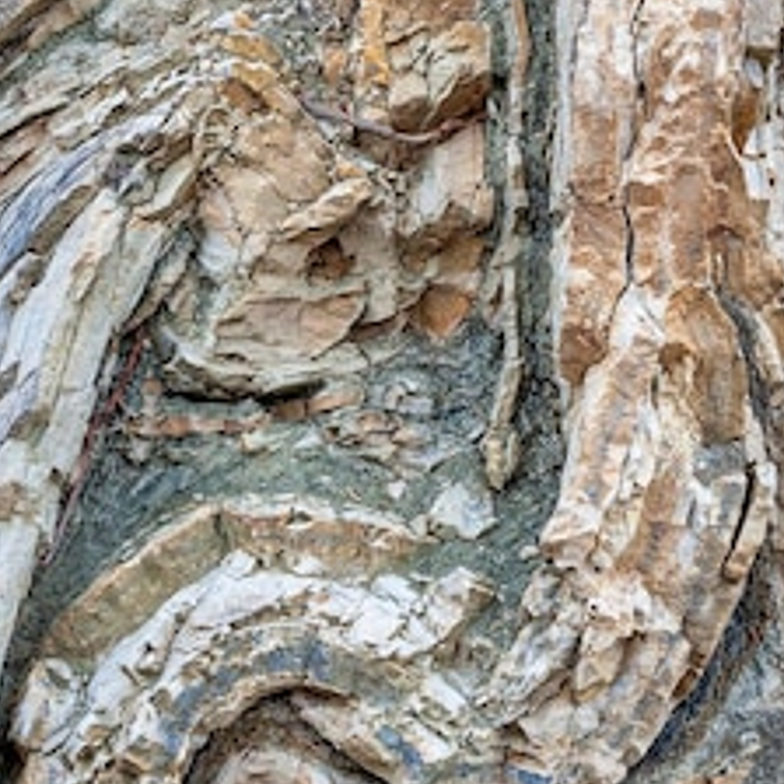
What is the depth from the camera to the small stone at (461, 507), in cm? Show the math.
Opposite edges: (426, 518), (496, 518)
True size across the line of sight ≈ 22.2 cm
Size in the image = 496 - 426 = 70 px
Focal length ≈ 1560 px
Distance from the camera = focal length · true size / size in the image = 1560 · 22.2 / 70 = 494.7 cm
